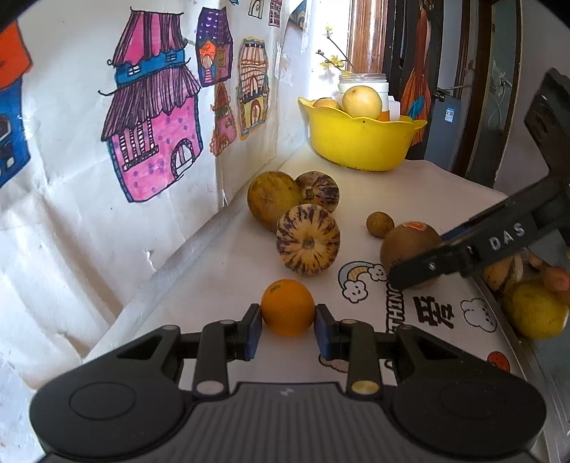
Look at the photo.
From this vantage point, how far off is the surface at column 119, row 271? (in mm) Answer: That's 115 mm.
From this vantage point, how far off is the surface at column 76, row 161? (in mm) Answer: That's 83 mm.
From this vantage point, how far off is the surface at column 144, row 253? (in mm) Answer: That's 133 mm.
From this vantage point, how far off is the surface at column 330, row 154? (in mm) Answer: That's 396 mm.
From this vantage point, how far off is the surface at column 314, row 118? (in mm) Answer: That's 375 mm.
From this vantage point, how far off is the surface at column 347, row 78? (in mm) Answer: That's 336 mm.
